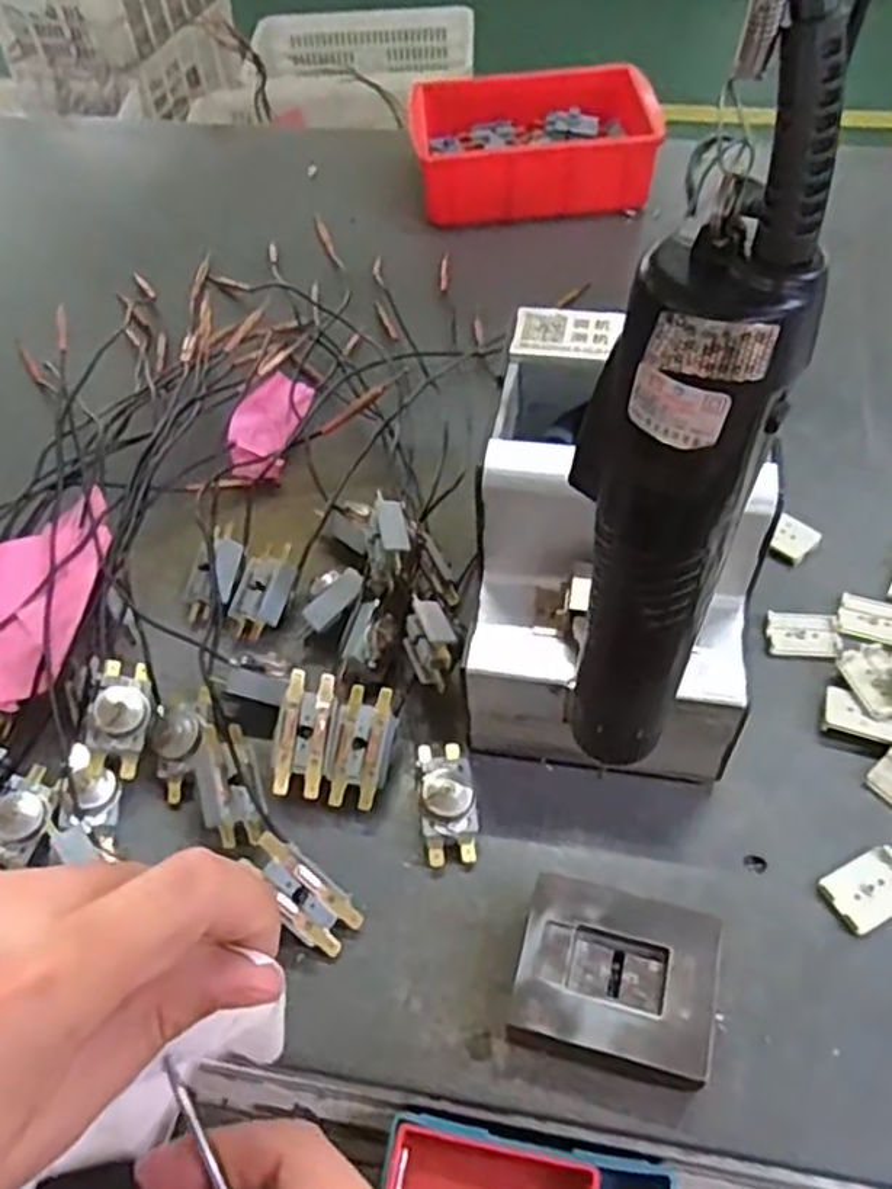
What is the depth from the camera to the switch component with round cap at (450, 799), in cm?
42.7
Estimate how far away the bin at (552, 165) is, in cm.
75.0
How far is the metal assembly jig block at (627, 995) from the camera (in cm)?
37.3
